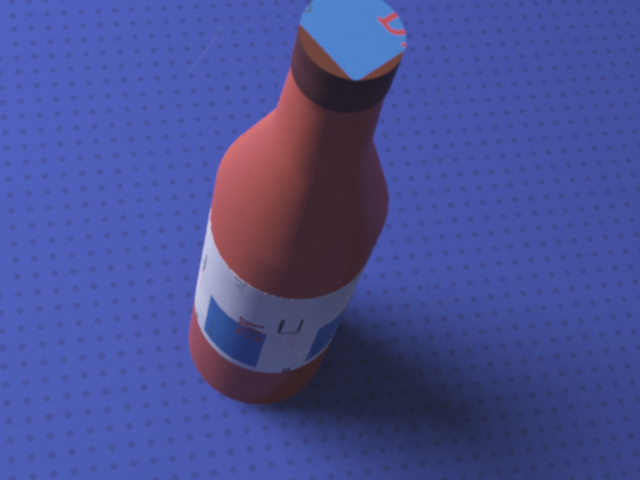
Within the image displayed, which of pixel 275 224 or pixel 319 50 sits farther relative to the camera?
pixel 275 224

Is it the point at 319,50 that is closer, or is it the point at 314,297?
the point at 319,50

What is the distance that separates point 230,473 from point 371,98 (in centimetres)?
22.6

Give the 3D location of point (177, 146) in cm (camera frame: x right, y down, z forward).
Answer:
(-6.7, -4.4, 58.3)

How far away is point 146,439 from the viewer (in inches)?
20.45

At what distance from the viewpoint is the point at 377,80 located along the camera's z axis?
1.113 ft

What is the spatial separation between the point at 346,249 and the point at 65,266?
183 mm

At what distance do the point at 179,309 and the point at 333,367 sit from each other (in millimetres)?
73

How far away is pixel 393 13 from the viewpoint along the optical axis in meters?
0.35

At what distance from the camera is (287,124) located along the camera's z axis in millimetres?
370

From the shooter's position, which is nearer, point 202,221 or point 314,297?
point 314,297

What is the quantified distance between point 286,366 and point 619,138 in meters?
0.23

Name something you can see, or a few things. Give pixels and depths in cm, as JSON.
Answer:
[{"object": "bottle", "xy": [297, 209], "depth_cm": 39.3}]

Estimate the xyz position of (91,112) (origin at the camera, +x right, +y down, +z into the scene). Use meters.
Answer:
(-0.107, -0.060, 0.584)

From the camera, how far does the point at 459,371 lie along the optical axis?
1.824 feet

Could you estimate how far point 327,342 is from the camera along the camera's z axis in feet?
1.64

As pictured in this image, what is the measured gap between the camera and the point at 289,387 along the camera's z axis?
523 mm

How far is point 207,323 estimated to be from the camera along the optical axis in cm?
48.8
